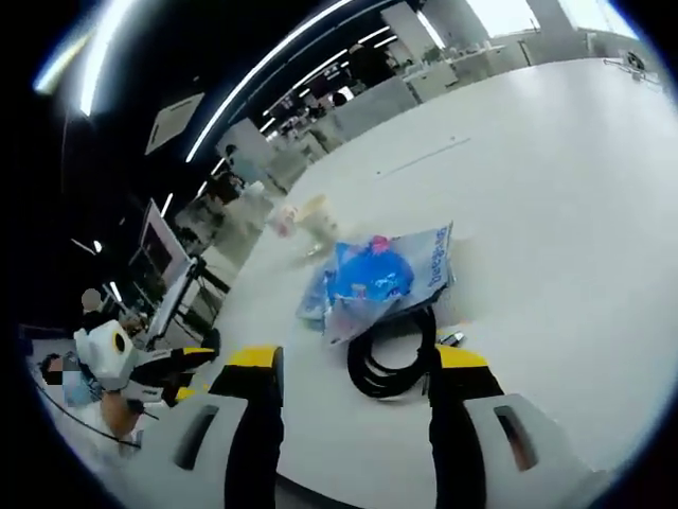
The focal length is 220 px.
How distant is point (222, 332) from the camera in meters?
0.465

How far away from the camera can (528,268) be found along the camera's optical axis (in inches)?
6.56

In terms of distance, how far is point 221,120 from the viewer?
373.2 centimetres

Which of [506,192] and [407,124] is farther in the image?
[407,124]

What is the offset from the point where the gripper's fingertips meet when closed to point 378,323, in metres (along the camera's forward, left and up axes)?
(0.109, -0.019, -0.028)

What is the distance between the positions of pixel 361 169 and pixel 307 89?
3.186m

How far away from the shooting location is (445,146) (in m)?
0.424

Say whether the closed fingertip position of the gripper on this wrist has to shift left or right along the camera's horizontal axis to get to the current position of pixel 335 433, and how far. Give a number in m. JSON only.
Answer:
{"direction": "left", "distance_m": 0.027}

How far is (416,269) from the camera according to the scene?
0.228 m

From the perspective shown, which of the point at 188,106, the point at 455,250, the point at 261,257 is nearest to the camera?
the point at 455,250

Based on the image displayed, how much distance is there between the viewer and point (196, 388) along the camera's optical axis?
36.7 cm

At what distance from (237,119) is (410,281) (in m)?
5.296

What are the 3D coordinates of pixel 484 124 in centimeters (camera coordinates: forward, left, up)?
(39.0, -30.6, 28.4)

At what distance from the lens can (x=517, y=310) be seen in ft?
0.497

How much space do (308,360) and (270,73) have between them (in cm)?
548.9

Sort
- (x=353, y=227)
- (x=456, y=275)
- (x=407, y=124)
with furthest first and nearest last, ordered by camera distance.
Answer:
(x=407, y=124) > (x=353, y=227) > (x=456, y=275)

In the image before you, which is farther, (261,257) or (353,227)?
(261,257)

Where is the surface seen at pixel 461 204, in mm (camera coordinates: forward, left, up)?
(284, -154, 62)

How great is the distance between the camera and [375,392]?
0.562 feet

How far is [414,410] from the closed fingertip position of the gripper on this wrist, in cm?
9.5

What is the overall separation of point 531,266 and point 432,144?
396mm

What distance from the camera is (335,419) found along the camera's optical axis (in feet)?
0.591

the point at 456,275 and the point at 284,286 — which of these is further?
the point at 284,286

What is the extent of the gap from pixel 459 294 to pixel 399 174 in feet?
1.061

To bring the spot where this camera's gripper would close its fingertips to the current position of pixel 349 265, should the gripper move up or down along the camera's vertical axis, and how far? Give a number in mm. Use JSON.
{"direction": "up", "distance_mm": 35}

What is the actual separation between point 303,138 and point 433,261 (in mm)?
3896

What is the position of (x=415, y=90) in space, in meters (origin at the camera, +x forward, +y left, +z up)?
(2.333, -0.849, 2.079)
